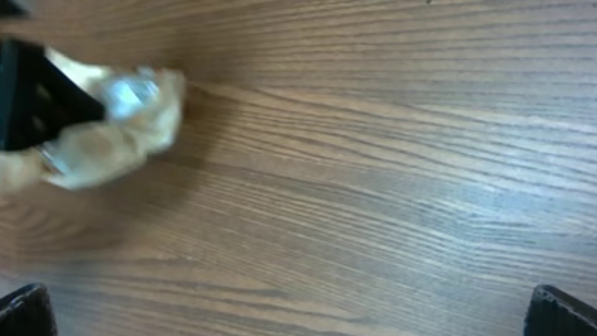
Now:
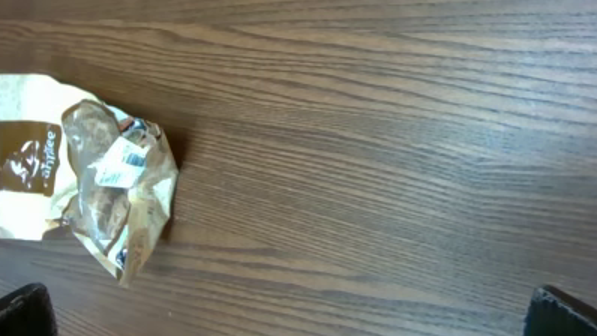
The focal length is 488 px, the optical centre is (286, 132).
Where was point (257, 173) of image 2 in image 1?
[270, 219]
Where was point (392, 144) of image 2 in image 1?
[395, 198]
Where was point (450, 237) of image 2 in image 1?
[445, 285]
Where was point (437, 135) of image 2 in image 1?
[435, 192]
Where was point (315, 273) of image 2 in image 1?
[318, 315]
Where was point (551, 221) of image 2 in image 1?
[534, 272]
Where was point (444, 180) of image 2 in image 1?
[441, 233]
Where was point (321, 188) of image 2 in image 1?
[329, 235]
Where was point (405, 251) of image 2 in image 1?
[403, 296]
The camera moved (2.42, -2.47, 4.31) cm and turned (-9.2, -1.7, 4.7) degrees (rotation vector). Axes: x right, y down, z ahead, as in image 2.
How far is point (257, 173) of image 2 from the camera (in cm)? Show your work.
In image 1: (270, 219)
Lens distortion: small
Corrected for the turn = (270, 219) rotated by (9.2, 1.7, -4.7) degrees = (289, 140)
Shift in y = 140 − 173 = -33 px
Pixels from centre = 140 − 132 = 8 px
Depth = (focal length × move down − pixels from centre × move ahead) ÷ shift = (488 × (-2.47) − 8 × 4.31) ÷ (-33) = (-1205.36 − 34.48) ÷ (-33) = -1239.84 ÷ (-33) = 37.6 cm
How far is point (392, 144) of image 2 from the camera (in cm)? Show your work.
In image 1: (395, 198)
Lens distortion: small
Corrected for the turn = (395, 198) rotated by (9.2, 1.7, -4.7) degrees = (411, 110)
Shift in y = 110 − 144 = -34 px
Pixels from centre = 110 − 132 = -22 px
Depth = (focal length × move down − pixels from centre × move ahead) ÷ shift = (488 × (-2.47) − (-22) × 4.31) ÷ (-34) = (-1205.36 − (-94.82)) ÷ (-34) = -1110.54 ÷ (-34) = 32.7 cm
